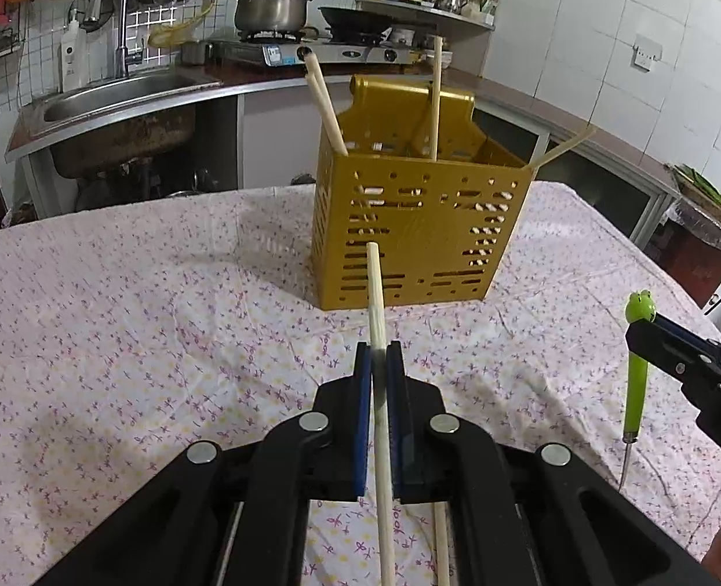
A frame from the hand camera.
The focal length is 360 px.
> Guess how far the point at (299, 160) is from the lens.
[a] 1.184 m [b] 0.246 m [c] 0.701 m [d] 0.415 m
[a]
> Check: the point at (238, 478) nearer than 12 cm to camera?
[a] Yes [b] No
[a]
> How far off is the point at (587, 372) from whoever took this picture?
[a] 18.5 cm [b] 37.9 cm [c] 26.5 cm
[c]
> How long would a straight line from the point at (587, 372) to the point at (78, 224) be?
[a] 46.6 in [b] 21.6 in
[b]
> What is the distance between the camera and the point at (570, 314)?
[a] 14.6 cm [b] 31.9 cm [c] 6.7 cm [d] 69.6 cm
[b]
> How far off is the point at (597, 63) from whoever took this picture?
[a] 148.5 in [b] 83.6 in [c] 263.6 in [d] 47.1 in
[d]
